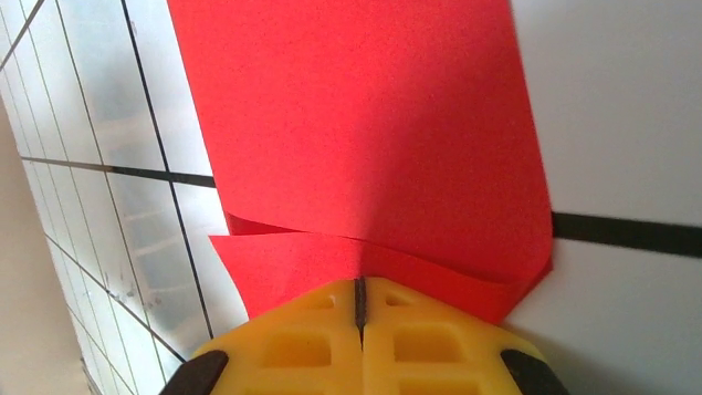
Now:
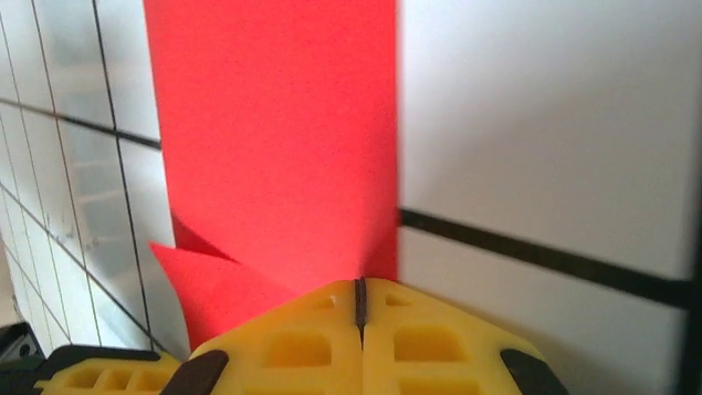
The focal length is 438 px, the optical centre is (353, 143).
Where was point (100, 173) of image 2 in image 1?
[155, 223]
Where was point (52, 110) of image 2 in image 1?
[100, 162]
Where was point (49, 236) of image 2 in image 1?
[109, 296]
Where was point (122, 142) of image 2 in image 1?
[176, 185]
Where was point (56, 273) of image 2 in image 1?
[120, 333]
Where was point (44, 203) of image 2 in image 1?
[101, 261]
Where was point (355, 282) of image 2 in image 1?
on the gripper
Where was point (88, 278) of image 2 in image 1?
[154, 337]
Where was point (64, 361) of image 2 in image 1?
out of view
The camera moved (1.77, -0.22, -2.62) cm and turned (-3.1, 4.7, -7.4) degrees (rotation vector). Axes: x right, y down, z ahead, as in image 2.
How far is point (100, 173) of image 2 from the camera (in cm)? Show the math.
Same point in image 1: (155, 223)
Lens distortion: small
Without the rotation = (155, 223) rotated by (3.1, -4.7, 7.4) degrees = (104, 172)
Parallax in x = 104 - 100 = 4 px, too small to triangulate
Estimated depth ≈ 21.5 cm
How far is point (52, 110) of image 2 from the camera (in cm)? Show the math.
Same point in image 1: (100, 162)
Lens distortion: small
Without the rotation = (100, 162) rotated by (3.1, -4.7, 7.4) degrees = (51, 102)
Parallax in y = 102 - 110 = -8 px, too small to triangulate
Estimated depth ≈ 25.9 cm
